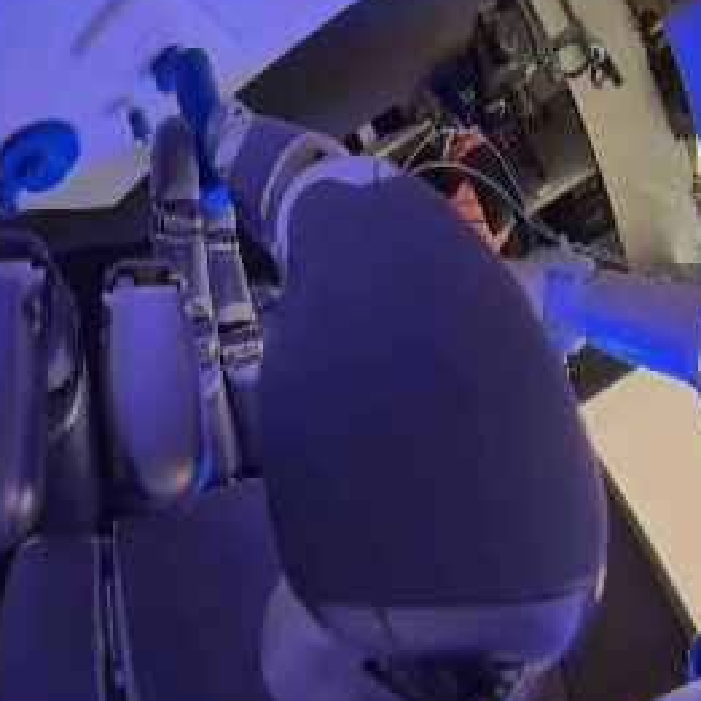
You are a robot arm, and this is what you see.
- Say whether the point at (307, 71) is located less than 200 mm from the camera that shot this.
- No.
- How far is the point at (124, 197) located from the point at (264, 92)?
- 188 mm.
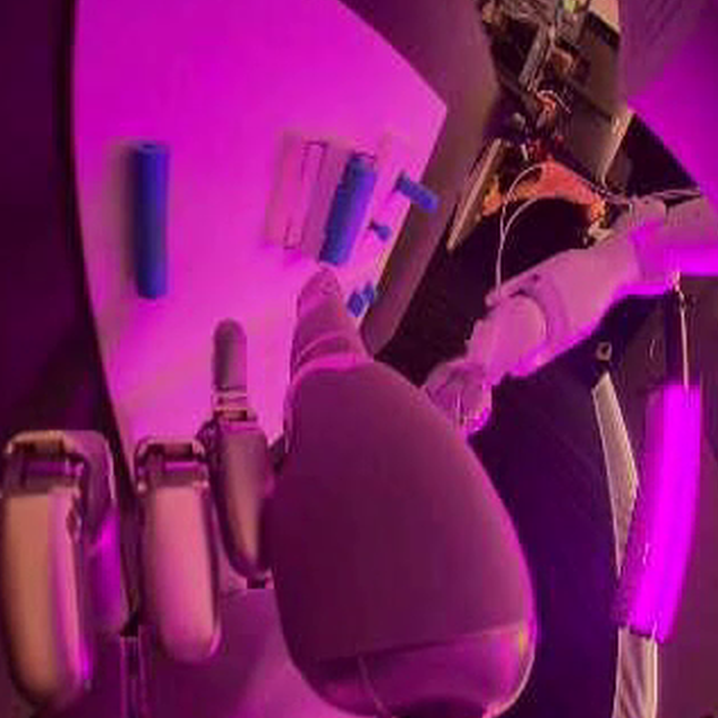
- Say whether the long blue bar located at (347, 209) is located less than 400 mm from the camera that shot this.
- Yes.
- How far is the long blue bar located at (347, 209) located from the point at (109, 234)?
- 142 mm.
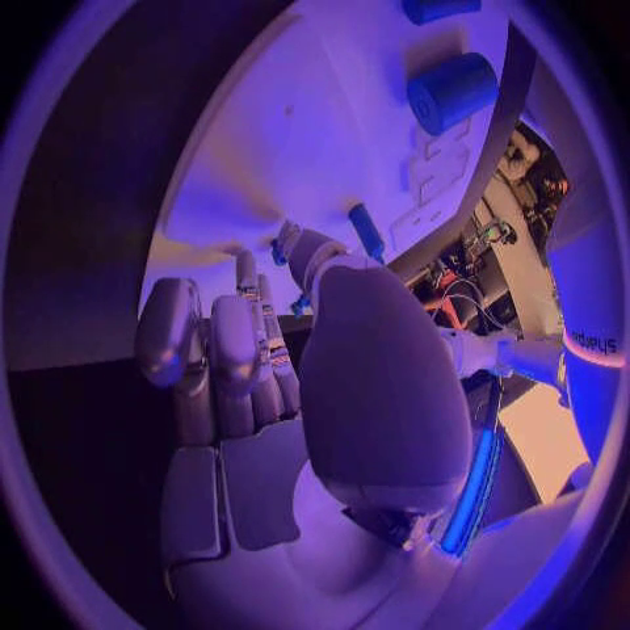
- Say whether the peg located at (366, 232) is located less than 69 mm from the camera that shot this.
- No.
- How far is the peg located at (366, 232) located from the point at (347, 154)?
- 52 mm.
